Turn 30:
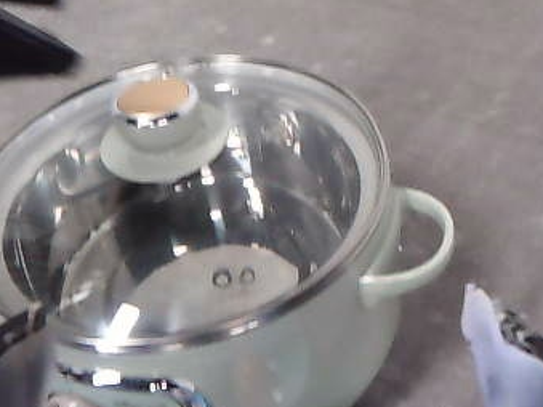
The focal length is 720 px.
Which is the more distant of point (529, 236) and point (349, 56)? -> Point (349, 56).
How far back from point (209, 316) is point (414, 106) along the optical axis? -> Approximately 18.3 cm.
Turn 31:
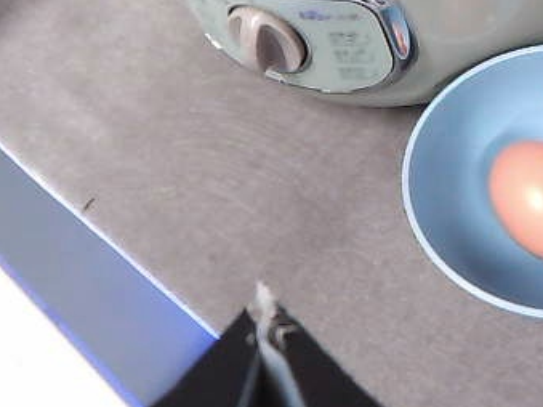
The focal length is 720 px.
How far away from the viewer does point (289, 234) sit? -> Approximately 37.7 cm.
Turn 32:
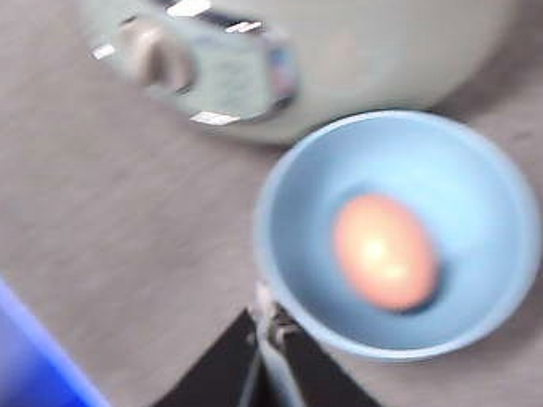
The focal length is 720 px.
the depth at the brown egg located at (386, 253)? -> Approximately 33.6 cm.
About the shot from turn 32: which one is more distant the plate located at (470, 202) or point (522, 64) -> Point (522, 64).
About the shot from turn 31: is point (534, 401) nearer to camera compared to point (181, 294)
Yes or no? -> Yes.
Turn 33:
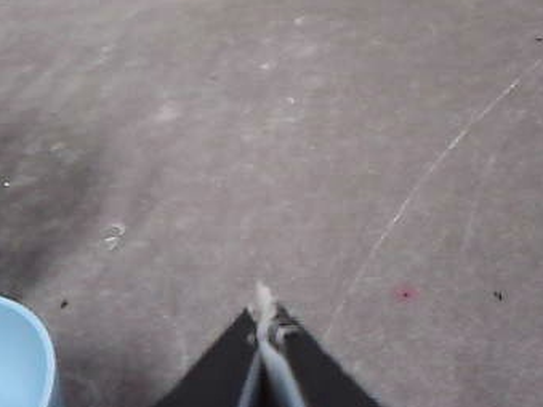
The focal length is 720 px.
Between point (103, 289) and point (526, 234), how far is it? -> Approximately 19.9 cm.
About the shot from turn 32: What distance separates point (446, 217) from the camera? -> Approximately 37.0 cm.
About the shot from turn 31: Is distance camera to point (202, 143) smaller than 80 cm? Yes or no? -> Yes.
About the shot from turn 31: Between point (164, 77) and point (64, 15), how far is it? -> Approximately 10.5 cm.
